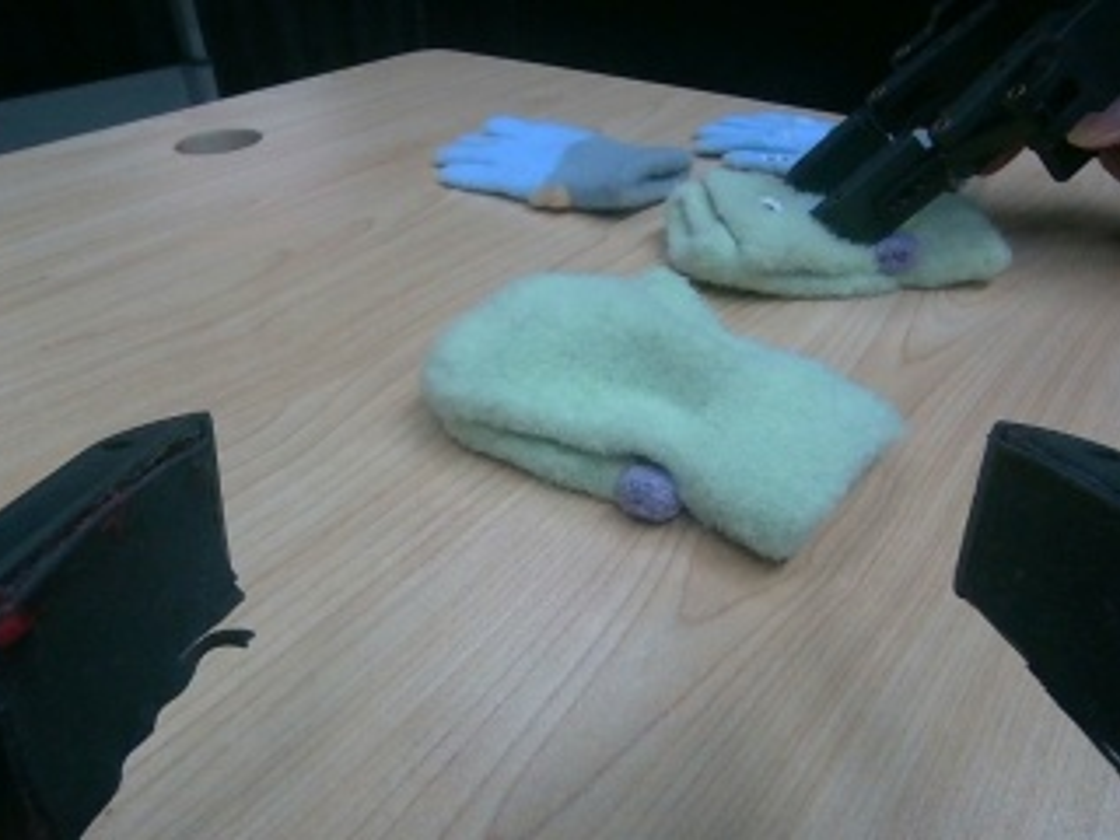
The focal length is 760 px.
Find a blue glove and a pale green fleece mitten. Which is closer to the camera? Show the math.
Blue glove: at (551, 166), depth ≈ 35.4 cm
Pale green fleece mitten: at (589, 376), depth ≈ 19.4 cm
Compare the depths: 19.4 < 35.4
Closer: pale green fleece mitten
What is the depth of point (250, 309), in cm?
27.3
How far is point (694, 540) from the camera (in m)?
0.178
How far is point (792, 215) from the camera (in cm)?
27.0
